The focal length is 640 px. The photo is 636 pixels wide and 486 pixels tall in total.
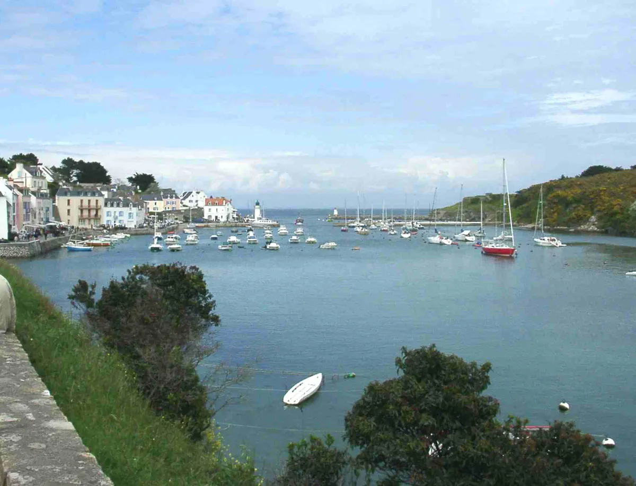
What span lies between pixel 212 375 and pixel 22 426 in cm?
1294

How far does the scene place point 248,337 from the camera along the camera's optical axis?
27.9m

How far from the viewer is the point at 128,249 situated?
75.5 meters

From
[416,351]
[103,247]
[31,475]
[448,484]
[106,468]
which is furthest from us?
[103,247]

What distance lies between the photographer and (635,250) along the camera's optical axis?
7506 cm

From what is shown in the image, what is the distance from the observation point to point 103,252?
7050cm

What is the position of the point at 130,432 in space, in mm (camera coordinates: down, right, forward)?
(1884, -1871, 6359)

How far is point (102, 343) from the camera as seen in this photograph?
11.7 m

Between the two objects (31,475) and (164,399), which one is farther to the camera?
(164,399)

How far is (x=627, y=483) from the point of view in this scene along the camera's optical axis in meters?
8.64

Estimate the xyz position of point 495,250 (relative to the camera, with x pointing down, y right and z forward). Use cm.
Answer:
(81, 1942, 6975)

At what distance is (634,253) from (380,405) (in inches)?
2774

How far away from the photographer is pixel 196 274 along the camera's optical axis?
57.8ft

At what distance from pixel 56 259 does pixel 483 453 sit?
58.5 metres

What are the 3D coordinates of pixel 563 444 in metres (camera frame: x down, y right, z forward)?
(2.85, 3.45, 9.00)

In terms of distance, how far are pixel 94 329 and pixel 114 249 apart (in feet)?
208

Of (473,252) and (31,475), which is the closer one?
(31,475)

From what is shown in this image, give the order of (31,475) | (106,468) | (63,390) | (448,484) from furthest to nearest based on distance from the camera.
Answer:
(448,484) → (63,390) → (106,468) → (31,475)

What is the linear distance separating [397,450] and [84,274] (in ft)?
148

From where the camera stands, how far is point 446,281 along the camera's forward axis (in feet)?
163

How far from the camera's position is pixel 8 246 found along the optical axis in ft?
199

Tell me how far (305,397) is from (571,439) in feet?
37.6

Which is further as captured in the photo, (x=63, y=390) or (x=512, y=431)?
(x=512, y=431)
